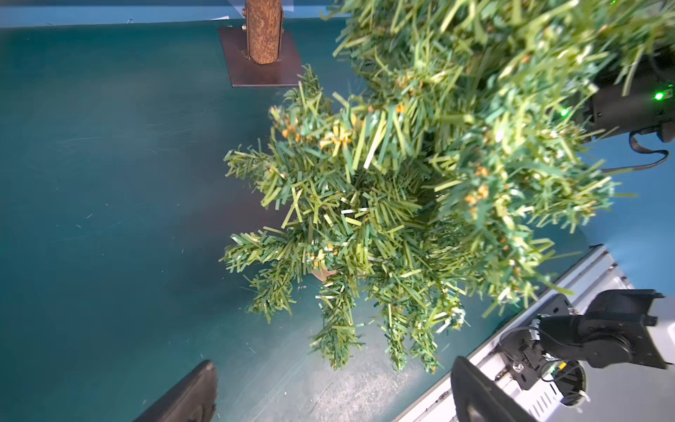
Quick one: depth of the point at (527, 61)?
8.0 centimetres
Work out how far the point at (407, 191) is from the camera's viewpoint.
13.3 centimetres
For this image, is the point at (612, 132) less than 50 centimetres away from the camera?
Yes
